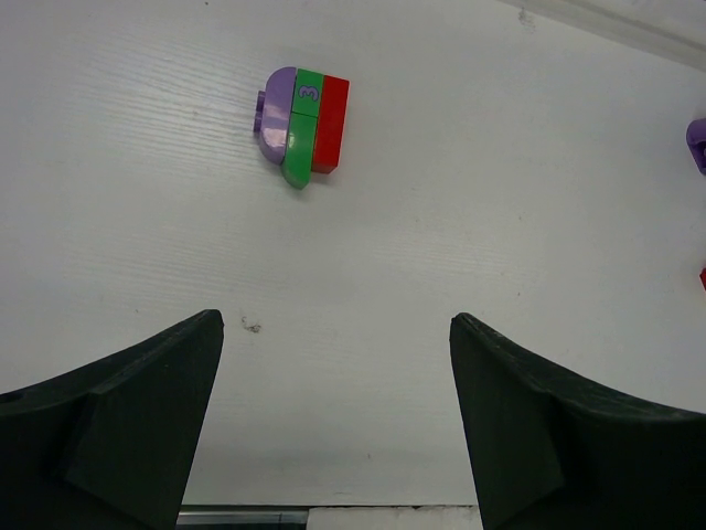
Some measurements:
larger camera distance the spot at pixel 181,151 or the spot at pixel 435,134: the spot at pixel 435,134
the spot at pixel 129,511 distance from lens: 89 millimeters
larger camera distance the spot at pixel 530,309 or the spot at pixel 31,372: the spot at pixel 530,309
